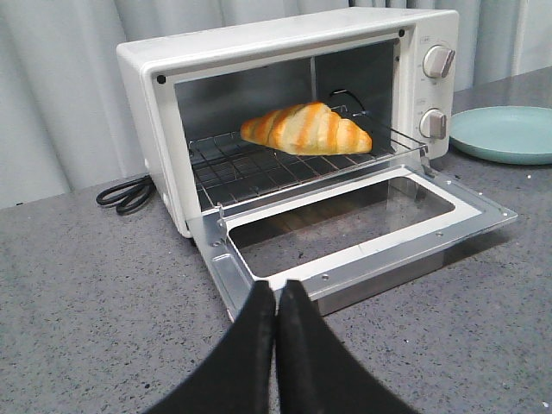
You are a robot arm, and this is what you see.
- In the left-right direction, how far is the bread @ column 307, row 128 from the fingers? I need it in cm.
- right by 3.8 cm
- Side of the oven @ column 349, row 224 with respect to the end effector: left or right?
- right
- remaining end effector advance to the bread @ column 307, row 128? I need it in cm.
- ~34.4 cm
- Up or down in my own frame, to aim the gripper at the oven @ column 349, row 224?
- down
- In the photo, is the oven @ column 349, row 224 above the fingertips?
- yes
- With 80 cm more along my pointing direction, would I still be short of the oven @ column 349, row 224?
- no
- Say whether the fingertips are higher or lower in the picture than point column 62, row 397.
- higher
